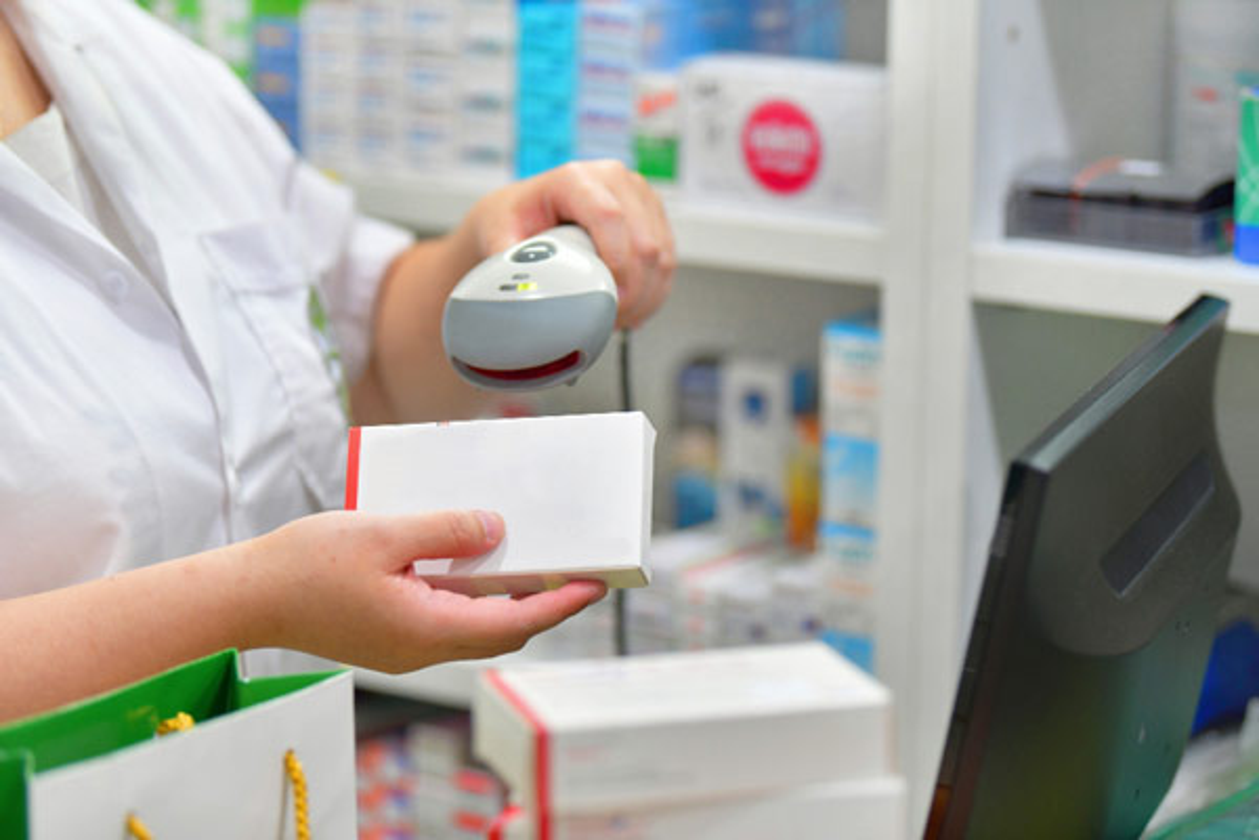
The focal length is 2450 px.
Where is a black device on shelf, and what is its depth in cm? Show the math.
Location: (1123, 206)
Edge pixels: (1010, 198), (1232, 213)
Span in the image = √((1232 − 1010)² + (213 − 198)²) = 223 px
Real span ≈ 20.0 cm
Depth = focal length × real span / span in the image = 2450 × 20.0 / 223 = 219.7 cm
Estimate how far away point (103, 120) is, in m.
1.871
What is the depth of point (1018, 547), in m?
1.465
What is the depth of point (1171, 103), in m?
2.305
